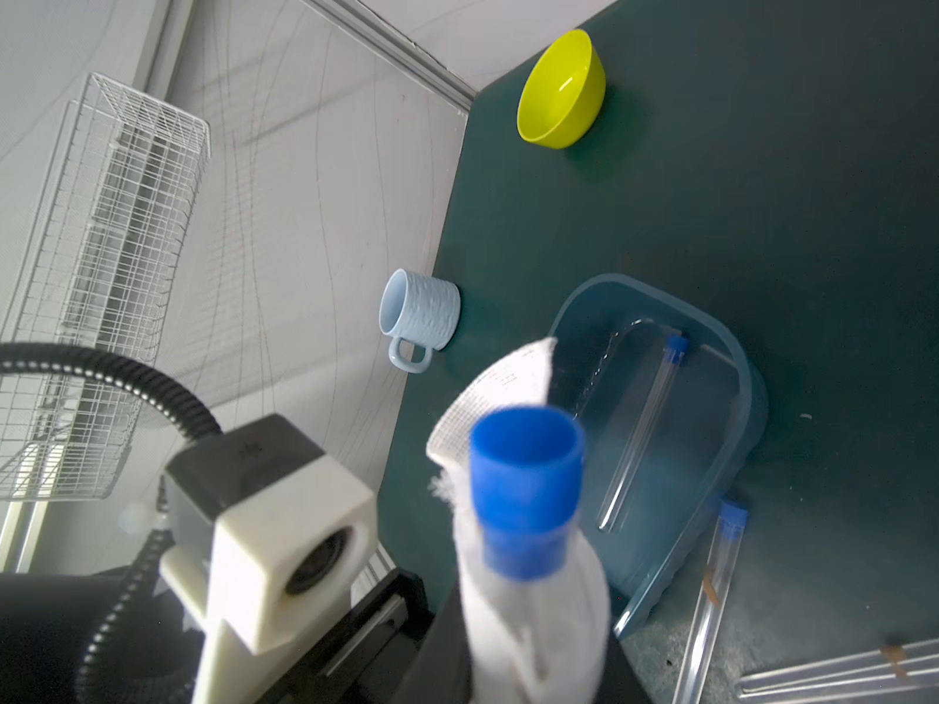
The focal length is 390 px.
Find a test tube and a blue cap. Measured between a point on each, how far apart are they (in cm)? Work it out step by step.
Test tube: pixel (676, 348), depth ≈ 30.8 cm
Blue cap: pixel (527, 441), depth ≈ 6.4 cm
Offset in the image plane ≈ 12.5 cm
Depth offset = 30.8 - 6.4 = 24.4 cm
Total distance = sqrt(offset in the image plane^2 + depth offset^2) = sqrt(12.5^2 + 24.4^2) = 27.4 cm
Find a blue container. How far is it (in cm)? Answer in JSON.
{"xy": [617, 321], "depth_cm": 34.8}
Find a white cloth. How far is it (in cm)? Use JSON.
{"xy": [570, 658], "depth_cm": 6.4}
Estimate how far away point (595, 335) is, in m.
0.347
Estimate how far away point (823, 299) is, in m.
0.247
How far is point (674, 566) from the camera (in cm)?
25.6
